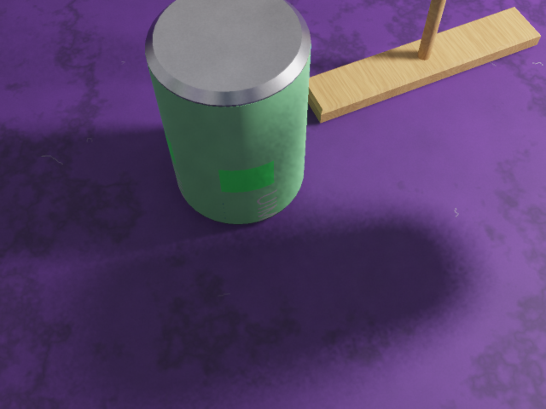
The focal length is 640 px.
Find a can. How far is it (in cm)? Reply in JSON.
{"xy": [233, 103], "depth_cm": 26.6}
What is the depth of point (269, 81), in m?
0.267
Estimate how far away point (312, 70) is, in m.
0.417
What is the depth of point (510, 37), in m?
0.414
